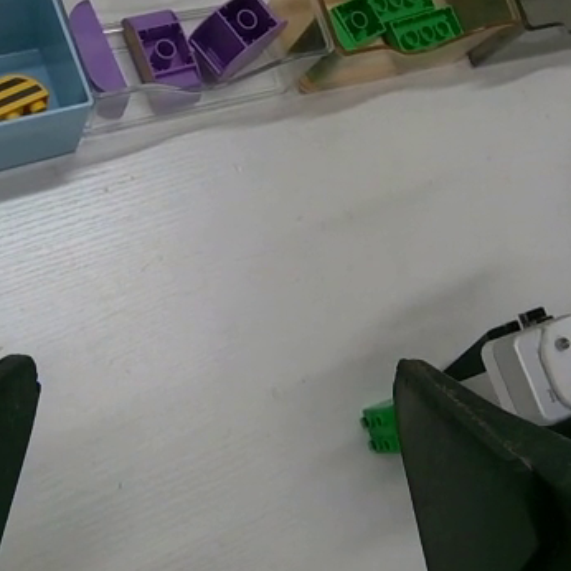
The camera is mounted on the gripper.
If a line-scan sensor read this frame column by column starting from the right edge, which would it capture first, the purple lego located at [231, 38] or the green lego located at [415, 33]?

the green lego

Swinging the camera right or left: which one points it more at the green lego located at [415, 33]?

right

Which way could the green brick located at [358, 28] slide in the image and risk hitting the purple lego located at [231, 38], left or right?

left

